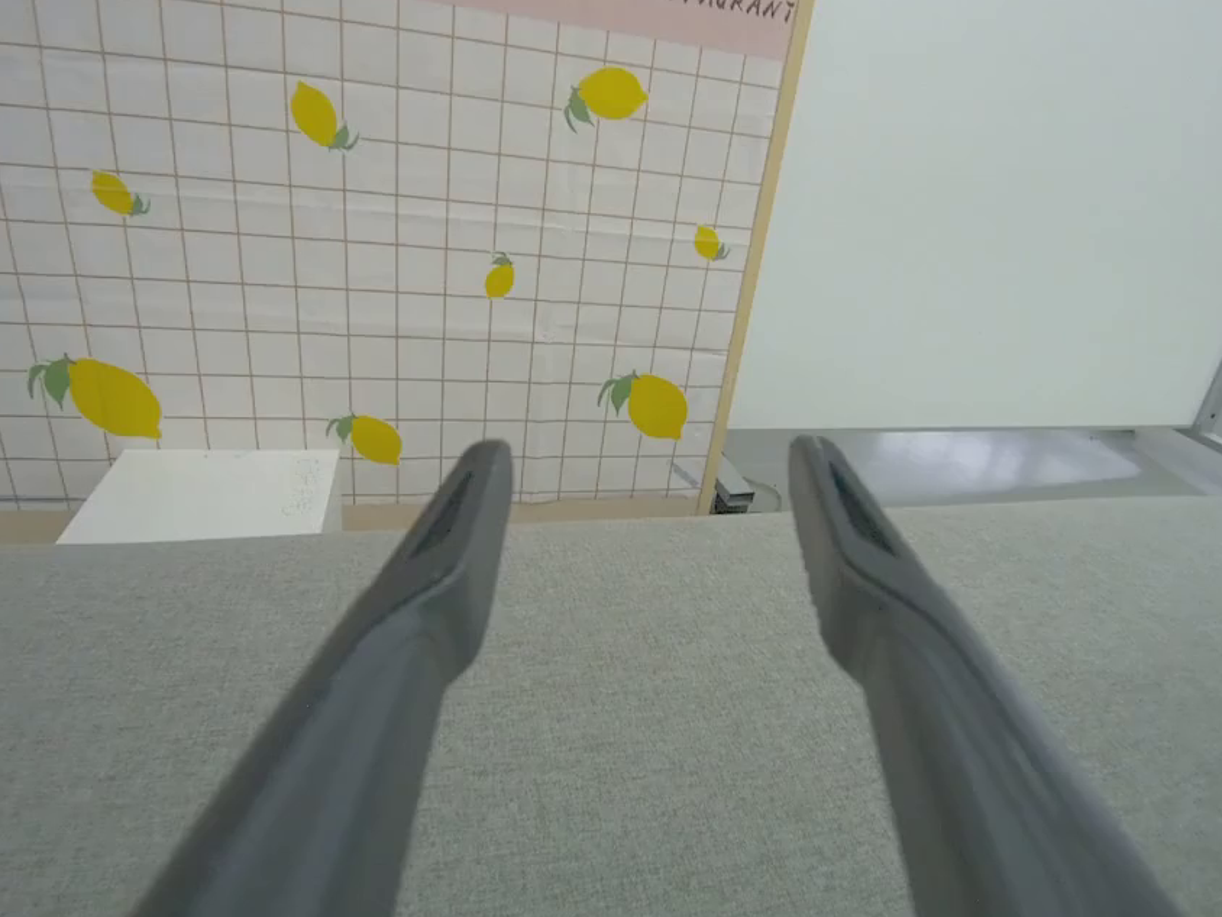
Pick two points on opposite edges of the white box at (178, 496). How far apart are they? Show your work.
True span ≈ 23.5 cm
Endpoints: (89, 496), (339, 496)
Span in pixels = 339 − 89 = 250 px
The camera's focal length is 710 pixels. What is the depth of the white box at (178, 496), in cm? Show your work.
Distance from the camera = focal length × true span / span in pixels = 710 × 23.5 / 250 = 66.7 cm
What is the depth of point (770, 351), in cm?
112.2
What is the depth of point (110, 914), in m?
0.17
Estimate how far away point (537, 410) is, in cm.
86.2
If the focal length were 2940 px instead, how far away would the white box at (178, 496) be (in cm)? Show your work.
Distance from the camera = focal length × true span / span in pixels = 2940 × 23.5 / 250 = 276.4 cm
